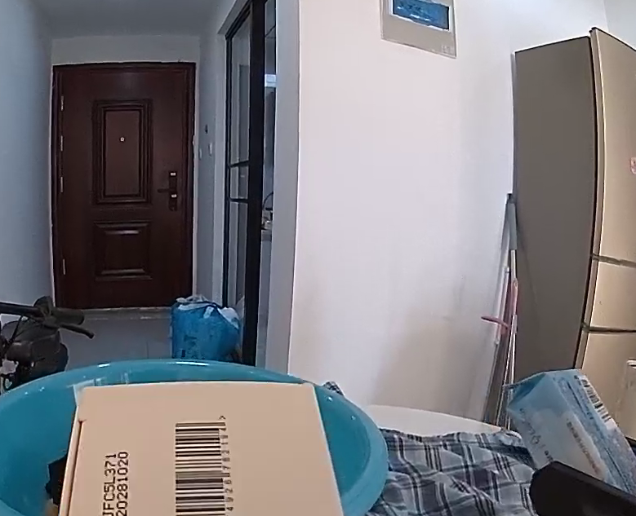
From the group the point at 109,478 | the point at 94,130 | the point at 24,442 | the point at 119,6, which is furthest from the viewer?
the point at 94,130

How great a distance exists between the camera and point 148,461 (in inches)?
3.14

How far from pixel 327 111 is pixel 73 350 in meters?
2.359

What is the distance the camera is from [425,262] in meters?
1.908

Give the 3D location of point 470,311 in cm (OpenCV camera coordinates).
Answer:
(63.7, 19.4, 201.6)

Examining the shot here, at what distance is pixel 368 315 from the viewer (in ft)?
6.093

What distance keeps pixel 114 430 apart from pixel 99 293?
14.277ft

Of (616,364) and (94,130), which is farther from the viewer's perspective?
(94,130)

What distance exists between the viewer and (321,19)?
1.655 m

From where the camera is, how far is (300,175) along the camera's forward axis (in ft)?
5.582

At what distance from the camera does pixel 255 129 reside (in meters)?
2.616

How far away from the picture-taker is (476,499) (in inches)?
16.45

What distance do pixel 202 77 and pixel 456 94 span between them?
264.0 cm

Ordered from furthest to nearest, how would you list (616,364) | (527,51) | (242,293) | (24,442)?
(242,293) → (527,51) → (616,364) → (24,442)

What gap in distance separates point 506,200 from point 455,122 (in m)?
0.386

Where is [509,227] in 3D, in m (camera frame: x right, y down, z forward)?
(0.799, -0.157, 1.989)

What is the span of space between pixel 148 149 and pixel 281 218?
8.623 feet

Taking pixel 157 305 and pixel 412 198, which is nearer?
pixel 412 198

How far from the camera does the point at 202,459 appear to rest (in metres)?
0.083

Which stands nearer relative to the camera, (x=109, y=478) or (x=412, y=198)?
(x=109, y=478)

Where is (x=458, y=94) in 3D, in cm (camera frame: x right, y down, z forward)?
(57.0, -66.0, 186.7)

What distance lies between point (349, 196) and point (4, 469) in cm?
154.4

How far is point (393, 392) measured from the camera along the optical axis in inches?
76.62
